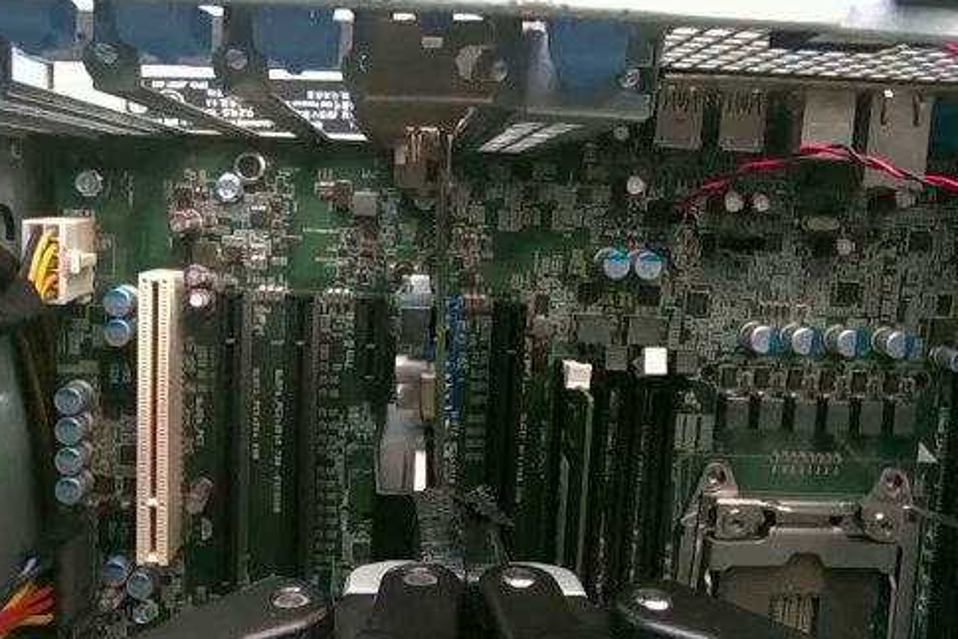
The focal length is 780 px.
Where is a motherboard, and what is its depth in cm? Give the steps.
Location: (654, 372)
Edge pixels: (59, 350), (955, 383)
Size in pixels = sqrt((955 - 59)**2 + (383 - 350)**2) = 897 px
True size ~ 27.5 cm
Distance = focal length * true size / size in pixels = 780 * 27.5 / 897 = 23.9 cm
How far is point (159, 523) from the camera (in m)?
0.227
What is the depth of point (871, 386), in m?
0.238
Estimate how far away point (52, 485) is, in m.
0.234
